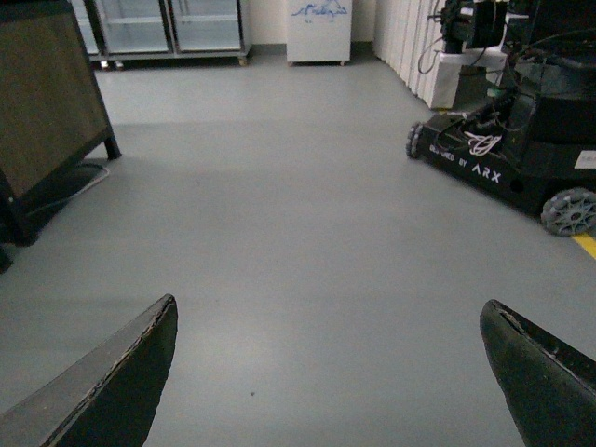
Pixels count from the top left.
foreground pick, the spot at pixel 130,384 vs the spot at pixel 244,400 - the spot at pixel 130,384
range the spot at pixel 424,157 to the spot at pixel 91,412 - 147.1 cm
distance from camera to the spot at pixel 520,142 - 93.4 cm
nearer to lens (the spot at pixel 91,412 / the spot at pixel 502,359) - the spot at pixel 91,412
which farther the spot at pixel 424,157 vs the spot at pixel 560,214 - the spot at pixel 424,157
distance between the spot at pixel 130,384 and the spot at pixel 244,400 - 60.9 cm
